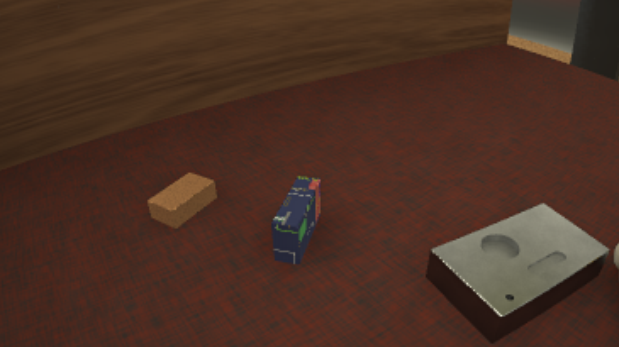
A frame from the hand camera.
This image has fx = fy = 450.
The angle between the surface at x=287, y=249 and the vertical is 0 deg.
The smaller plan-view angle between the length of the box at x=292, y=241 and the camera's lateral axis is 75 deg.
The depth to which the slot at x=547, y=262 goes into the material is 0.004 m.
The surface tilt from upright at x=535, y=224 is 90 deg.
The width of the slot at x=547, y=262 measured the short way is 0.015 m.
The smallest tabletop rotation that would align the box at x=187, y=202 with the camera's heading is 31 deg.
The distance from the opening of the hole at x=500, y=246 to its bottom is 0.008 m.
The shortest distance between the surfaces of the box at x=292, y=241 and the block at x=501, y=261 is 0.123 m.
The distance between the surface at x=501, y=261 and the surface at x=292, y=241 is 0.195 m.
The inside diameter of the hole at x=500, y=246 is 0.039 m.
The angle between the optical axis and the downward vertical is 60 deg.
